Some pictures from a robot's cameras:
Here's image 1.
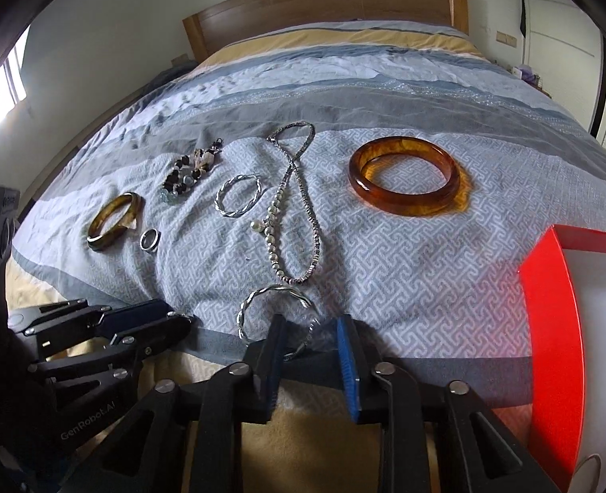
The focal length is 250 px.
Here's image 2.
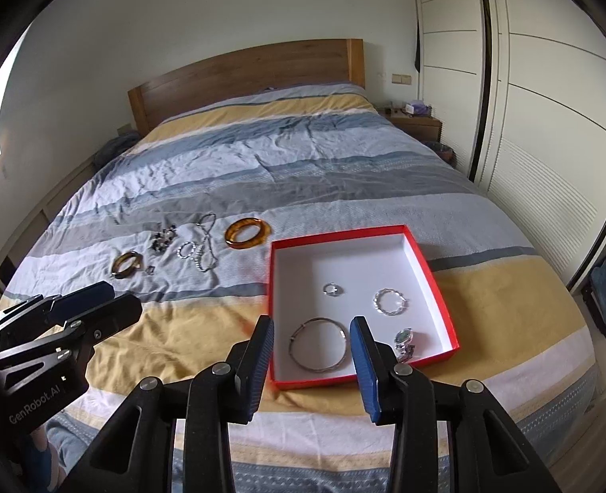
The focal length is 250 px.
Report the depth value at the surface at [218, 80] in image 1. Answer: About 62.4 centimeters from the camera.
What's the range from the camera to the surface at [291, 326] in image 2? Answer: About 29.3 centimeters.
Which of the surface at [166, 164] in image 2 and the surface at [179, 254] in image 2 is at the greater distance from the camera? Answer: The more distant is the surface at [166, 164] in image 2.
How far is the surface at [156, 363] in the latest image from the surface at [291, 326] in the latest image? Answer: My estimate is 19.3 centimeters.
